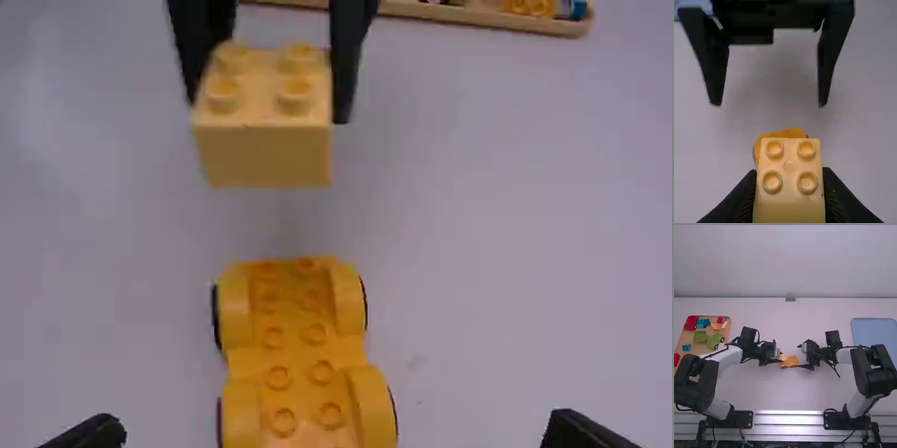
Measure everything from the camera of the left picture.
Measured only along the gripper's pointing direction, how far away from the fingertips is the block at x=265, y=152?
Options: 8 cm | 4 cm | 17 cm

4 cm

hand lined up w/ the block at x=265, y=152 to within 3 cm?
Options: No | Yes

No

